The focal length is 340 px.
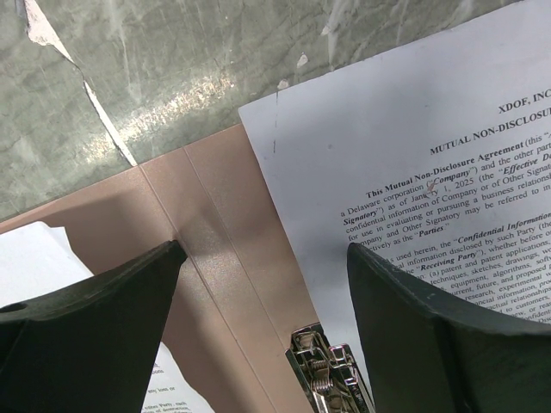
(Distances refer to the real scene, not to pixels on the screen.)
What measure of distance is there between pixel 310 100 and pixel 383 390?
0.329 feet

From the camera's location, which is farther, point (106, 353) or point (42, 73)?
point (42, 73)

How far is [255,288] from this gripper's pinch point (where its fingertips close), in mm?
22

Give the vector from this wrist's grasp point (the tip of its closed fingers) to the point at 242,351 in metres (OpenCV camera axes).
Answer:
(-0.011, 0.056, 0.023)

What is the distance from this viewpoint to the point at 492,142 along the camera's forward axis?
131 mm

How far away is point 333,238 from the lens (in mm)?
148

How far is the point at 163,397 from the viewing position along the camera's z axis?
0.604 ft

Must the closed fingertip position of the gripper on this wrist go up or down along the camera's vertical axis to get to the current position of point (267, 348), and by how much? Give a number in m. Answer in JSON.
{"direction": "down", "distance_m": 0.054}

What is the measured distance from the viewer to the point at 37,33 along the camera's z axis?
4.71 inches

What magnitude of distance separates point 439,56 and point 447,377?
0.11m

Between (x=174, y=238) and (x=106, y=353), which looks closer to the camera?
(x=106, y=353)

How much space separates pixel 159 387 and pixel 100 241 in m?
0.09

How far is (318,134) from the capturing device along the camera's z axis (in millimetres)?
132

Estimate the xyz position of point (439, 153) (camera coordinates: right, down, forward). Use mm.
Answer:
(66, -22, 133)

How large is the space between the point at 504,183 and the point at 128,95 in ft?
0.51

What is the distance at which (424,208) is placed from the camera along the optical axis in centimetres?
14.2

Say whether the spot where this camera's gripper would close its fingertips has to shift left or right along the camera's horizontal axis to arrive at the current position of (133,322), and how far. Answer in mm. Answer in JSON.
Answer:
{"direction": "left", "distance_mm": 37}

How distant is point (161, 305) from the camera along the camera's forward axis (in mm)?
128

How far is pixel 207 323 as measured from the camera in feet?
0.54

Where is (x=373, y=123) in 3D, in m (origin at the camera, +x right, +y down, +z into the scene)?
(0.038, -0.033, 0.130)

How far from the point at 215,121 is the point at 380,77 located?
6.4 centimetres

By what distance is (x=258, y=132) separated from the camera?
132 millimetres

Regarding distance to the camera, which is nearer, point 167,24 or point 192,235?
point 167,24

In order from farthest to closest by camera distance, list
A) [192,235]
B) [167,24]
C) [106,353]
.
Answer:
1. [192,235]
2. [167,24]
3. [106,353]

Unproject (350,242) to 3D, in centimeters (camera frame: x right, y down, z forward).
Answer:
(3.4, 1.5, 14.8)

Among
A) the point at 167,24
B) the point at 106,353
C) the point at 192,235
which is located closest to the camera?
the point at 106,353
